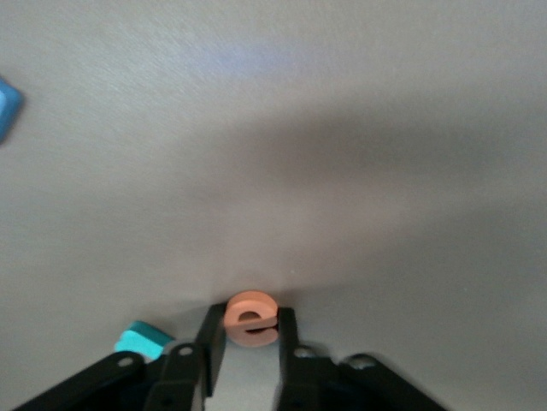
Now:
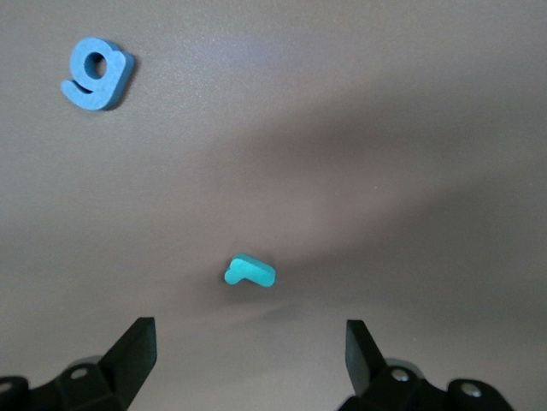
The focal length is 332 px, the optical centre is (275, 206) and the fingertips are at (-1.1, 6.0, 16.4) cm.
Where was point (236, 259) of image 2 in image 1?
[129, 331]
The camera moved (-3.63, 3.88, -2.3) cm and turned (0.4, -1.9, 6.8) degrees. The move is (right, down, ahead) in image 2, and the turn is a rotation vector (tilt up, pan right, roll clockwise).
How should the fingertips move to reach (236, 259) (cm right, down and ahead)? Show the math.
Match in image 1: (129, 331)
Lens distortion: small
With the camera's turn undone = (129, 331) rotated by (-0.4, 1.9, -6.8) degrees = (157, 348)
Shift in y = 348 - 259 = 89 px
Pixels from centre = 348 - 206 = 142 px
Depth = (focal length * move down - pixels from centre * move ahead) / shift = (332 * 3.88 - 142 * (-2.3)) / 89 = (1288.16 - (-326.6)) / 89 = 1614.76 / 89 = 18.1 cm
Right of the camera = (x - centre x) * depth / focal length = (236 - 275) * 18.1 / 332 = -2.1 cm
Down from the camera = (y - centre y) * depth / focal length = (259 - 206) * 18.1 / 332 = 2.9 cm
Offset = (right, down, depth) - fingertips = (-2.1, 2.9, 18.1) - (-1.1, 6.0, 16.4) = (-1.0, -3.1, 1.7) cm
Would the fingertips close on that exact spot? no
